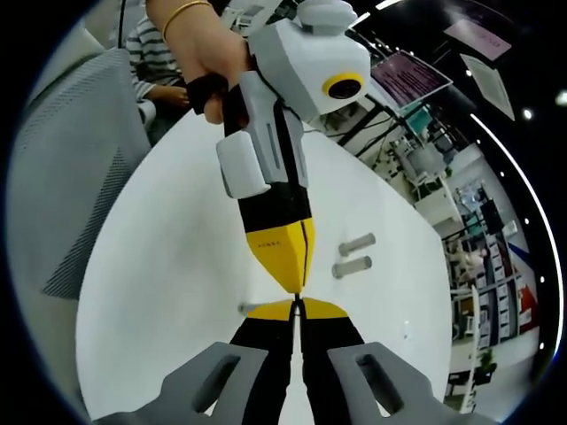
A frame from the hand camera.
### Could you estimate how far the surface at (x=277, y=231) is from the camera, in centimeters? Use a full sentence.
The camera sees the surface at (x=277, y=231) at a depth of 9.0 centimeters.

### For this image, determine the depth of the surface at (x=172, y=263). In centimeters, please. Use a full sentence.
The photo places the surface at (x=172, y=263) at a depth of 16.8 centimeters.

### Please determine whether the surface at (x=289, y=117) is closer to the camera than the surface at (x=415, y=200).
Yes.

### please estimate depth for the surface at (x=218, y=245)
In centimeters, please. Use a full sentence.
The surface at (x=218, y=245) lies at roughly 20.7 centimeters from the camera.

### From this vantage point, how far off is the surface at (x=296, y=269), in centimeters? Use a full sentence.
By my estimate, the surface at (x=296, y=269) is 9.7 centimeters from the camera.

